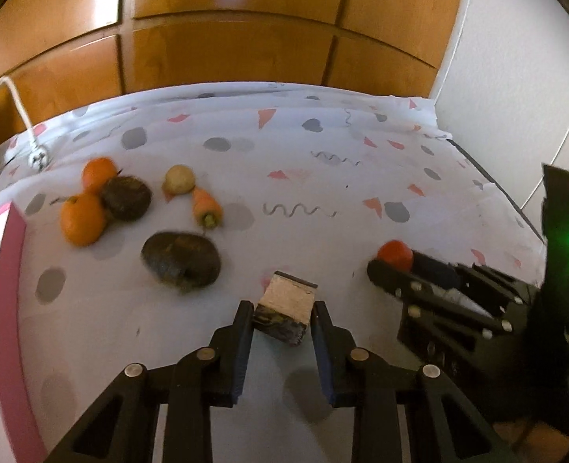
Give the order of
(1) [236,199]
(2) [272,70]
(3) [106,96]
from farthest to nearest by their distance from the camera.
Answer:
1. (2) [272,70]
2. (3) [106,96]
3. (1) [236,199]

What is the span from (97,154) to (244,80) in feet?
0.946

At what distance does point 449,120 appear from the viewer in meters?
0.523

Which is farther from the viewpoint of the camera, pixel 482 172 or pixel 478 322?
pixel 482 172

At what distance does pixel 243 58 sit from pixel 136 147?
0.842 ft

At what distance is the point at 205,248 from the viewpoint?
0.434 feet

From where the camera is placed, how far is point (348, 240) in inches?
7.37

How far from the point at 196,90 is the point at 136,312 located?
36.3 cm

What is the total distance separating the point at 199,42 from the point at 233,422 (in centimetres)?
46.4

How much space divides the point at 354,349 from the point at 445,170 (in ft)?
1.287

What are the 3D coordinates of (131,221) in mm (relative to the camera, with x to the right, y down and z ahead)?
(-120, -9, 162)

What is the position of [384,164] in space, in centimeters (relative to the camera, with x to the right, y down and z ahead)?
(13.2, -9.0, 29.3)

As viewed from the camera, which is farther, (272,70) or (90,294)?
(272,70)

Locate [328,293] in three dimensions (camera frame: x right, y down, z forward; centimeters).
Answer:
(2.9, 4.0, 15.2)

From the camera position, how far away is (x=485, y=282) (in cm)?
12.1

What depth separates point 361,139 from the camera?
0.329m

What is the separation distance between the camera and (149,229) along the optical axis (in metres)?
0.161

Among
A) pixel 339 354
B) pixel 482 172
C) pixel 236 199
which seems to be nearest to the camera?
pixel 339 354

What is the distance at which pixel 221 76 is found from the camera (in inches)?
13.84

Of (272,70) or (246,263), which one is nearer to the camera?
(246,263)

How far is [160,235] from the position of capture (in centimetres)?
12.5

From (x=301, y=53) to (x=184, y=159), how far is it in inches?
13.00

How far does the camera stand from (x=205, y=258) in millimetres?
127
